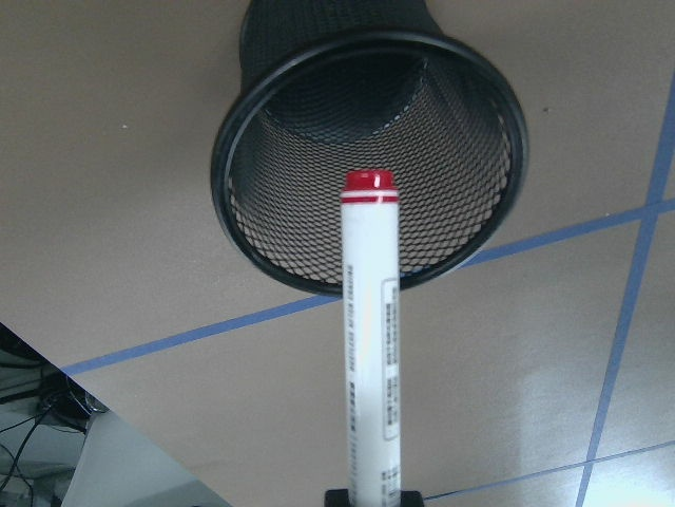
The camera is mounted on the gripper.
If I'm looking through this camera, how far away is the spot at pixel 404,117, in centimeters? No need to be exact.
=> ~23 cm.
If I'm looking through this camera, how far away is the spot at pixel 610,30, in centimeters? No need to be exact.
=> ~22 cm.
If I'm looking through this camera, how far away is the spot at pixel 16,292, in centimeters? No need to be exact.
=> ~30 cm.
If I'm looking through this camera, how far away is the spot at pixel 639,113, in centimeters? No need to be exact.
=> ~26 cm.
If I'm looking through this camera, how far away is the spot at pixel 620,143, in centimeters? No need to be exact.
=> ~27 cm.
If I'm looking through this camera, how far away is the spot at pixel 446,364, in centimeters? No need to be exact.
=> ~39 cm.
